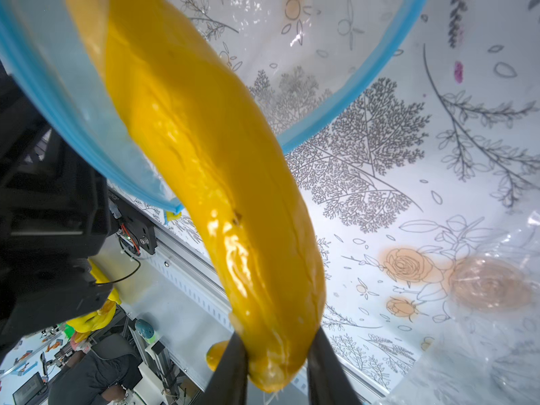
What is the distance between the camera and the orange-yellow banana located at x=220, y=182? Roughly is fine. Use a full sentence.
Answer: The orange-yellow banana located at x=220, y=182 appears at a camera distance of 6 cm.
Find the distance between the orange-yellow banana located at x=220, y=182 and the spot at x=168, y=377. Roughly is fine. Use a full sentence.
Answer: A string stretched from the orange-yellow banana located at x=220, y=182 to the spot at x=168, y=377 would measure 93 cm.
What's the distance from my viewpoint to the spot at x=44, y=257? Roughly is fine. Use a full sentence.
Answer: The range from the camera to the spot at x=44, y=257 is 10 cm.
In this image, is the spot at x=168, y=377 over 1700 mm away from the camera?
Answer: Nope
